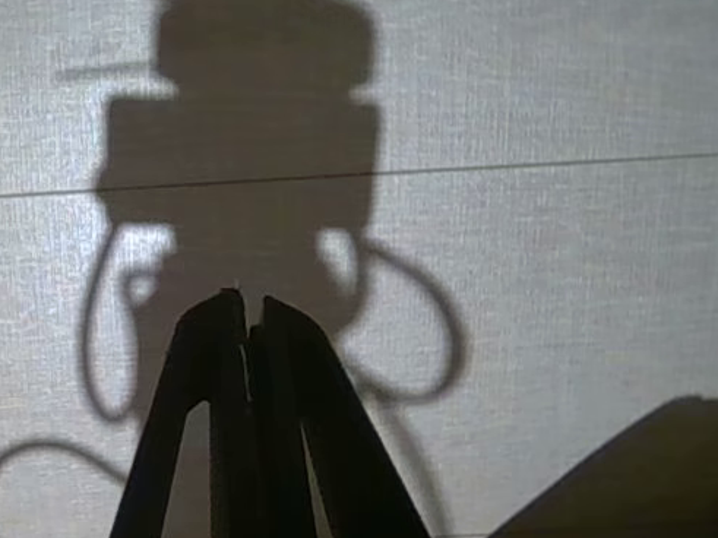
### What depth does the camera see the spot at pixel 549,47 at?
roughly 492 mm

### Depth of the spot at pixel 584,86 from the viewer?
roughly 499 mm

### how far the spot at pixel 163,211 from the spot at pixel 97,494
roughly 158 mm

### The spot at pixel 129,240 from the spot at pixel 405,364, distance?
roughly 157 mm

### The spot at pixel 129,240 — depth?
roughly 472 mm

